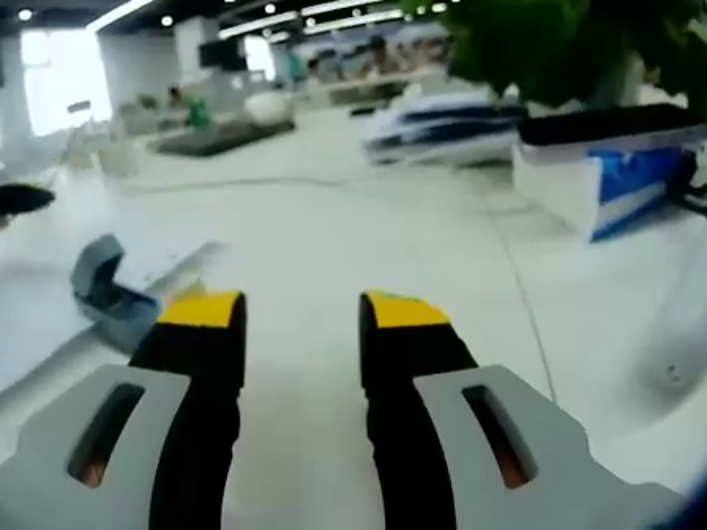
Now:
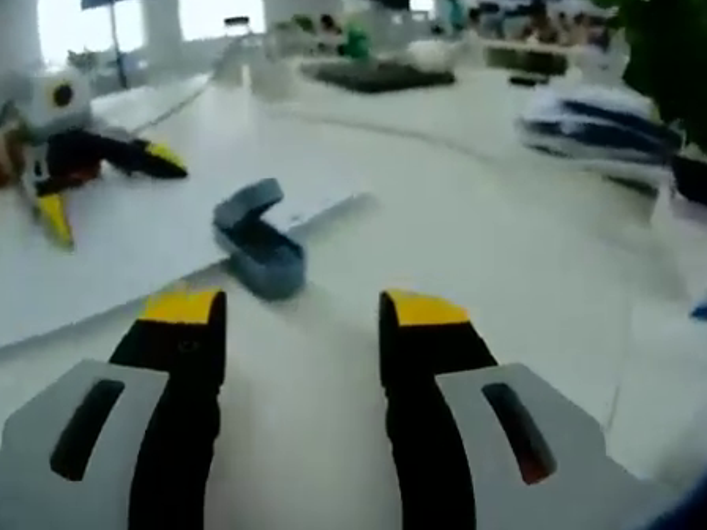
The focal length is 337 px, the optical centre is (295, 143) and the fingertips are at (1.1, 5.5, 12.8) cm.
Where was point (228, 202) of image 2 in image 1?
[77, 267]
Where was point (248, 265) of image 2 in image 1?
[112, 327]
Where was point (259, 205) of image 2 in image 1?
[104, 263]
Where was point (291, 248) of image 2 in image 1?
[148, 303]
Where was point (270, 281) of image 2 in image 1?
[131, 335]
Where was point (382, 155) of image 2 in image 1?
[229, 205]
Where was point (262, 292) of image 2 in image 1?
[129, 348]
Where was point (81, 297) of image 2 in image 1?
out of view
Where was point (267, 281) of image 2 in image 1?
[128, 336]
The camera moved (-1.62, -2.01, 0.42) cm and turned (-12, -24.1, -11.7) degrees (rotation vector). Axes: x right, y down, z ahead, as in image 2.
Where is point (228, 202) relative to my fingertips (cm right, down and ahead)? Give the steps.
Same point in image 1: (77, 267)
Lens distortion: too large to triangulate
Depth ≈ 16.9 cm
Right of the camera ≈ -3.5 cm
Down from the camera ≈ 3.1 cm
Offset = (right, down, depth) − fingertips = (-3.5, 3.1, 16.9) − (1.1, 5.5, 12.8) = (-4.6, -2.4, 4.1) cm
Between the fingers? no
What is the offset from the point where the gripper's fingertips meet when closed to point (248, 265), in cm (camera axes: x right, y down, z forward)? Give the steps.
Same point in image 1: (112, 327)
Lens distortion: too large to triangulate
Depth ≈ 16.0 cm
Right of the camera ≈ -2.4 cm
Down from the camera ≈ 6.2 cm
Offset = (right, down, depth) − fingertips = (-2.4, 6.2, 16.0) − (1.1, 5.5, 12.8) = (-3.5, 0.7, 3.2) cm
Between the fingers? no
